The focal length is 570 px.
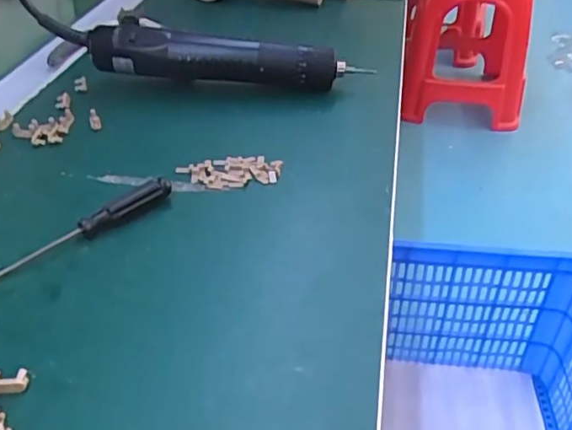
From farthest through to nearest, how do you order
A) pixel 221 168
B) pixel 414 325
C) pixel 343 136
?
pixel 414 325
pixel 343 136
pixel 221 168

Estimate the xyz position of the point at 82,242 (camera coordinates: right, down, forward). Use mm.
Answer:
(-118, 16, 326)

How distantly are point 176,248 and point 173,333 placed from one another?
0.193 ft

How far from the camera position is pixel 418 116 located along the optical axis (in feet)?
5.857

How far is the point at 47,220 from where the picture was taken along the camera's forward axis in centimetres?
33.7

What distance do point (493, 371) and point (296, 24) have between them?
765 millimetres

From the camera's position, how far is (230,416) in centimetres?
25.1

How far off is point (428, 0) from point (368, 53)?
42.10 inches

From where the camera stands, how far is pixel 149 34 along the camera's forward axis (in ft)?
1.453

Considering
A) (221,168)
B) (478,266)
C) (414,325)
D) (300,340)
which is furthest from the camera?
(414,325)

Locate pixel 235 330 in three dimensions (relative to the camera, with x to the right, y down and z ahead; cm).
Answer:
(-2.5, 5.8, 28.4)

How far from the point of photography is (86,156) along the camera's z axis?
392 millimetres

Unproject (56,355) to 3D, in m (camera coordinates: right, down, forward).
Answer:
(-0.108, 0.066, 0.269)

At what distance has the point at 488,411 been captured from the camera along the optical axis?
103.0 centimetres

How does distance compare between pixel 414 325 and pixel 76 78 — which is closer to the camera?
pixel 76 78

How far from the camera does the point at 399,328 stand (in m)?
1.033

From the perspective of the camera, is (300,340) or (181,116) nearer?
(300,340)

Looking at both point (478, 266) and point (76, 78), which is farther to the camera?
point (478, 266)

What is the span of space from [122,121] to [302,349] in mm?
248

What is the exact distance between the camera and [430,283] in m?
0.962

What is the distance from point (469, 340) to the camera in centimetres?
103.8

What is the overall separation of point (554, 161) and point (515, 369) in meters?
0.771

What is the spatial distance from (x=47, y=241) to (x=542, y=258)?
2.624 ft
